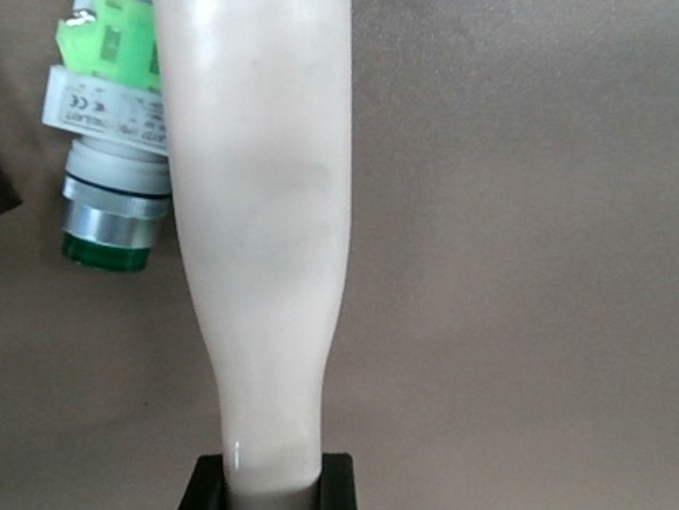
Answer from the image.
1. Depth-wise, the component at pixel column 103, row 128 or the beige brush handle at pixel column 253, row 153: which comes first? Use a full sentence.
In the comparison between the component at pixel column 103, row 128 and the beige brush handle at pixel column 253, row 153, the closer to the camera is the beige brush handle.
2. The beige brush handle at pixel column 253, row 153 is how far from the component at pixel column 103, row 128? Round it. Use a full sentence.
As the crow flies, the component at pixel column 103, row 128 to the beige brush handle at pixel column 253, row 153 is 5 centimeters.
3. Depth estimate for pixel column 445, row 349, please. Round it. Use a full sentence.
Looking through the camera, pixel column 445, row 349 is about 21 centimeters away.
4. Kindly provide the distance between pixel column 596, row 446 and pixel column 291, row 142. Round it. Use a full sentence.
Measured point to point, pixel column 596, row 446 and pixel column 291, row 142 are 16 centimeters apart.
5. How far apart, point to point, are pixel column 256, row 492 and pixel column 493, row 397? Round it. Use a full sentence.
As the crow flies, pixel column 256, row 492 to pixel column 493, row 397 is 10 centimeters.
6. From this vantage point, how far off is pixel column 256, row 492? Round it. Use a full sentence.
Pixel column 256, row 492 has a depth from the camera of 14 centimeters.
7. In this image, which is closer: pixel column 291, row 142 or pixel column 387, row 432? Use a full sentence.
Of pixel column 291, row 142 and pixel column 387, row 432, nearest the camera position is pixel column 291, row 142.
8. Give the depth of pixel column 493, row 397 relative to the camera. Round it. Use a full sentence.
Measured from the camera, pixel column 493, row 397 is 21 centimeters away.
